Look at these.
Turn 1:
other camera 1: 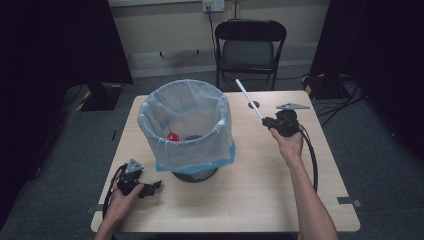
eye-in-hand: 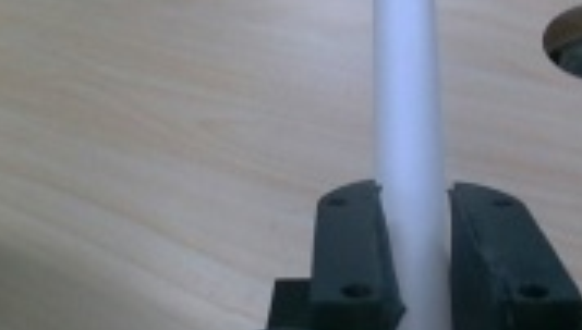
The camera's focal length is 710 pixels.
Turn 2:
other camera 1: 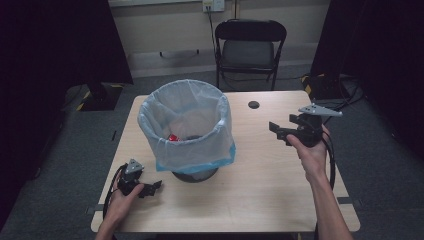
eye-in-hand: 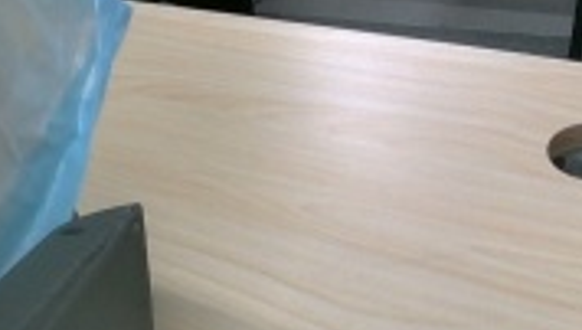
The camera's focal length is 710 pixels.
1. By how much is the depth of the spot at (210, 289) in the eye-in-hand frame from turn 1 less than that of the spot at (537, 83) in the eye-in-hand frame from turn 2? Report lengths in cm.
20.8 cm
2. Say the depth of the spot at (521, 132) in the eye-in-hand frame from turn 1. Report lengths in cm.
25.5 cm
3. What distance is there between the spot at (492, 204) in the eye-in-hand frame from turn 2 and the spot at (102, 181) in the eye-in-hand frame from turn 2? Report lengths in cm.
24.0 cm
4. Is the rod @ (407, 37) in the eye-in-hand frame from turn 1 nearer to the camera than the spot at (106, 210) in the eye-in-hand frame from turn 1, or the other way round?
The rod @ (407, 37) in the eye-in-hand frame from turn 1
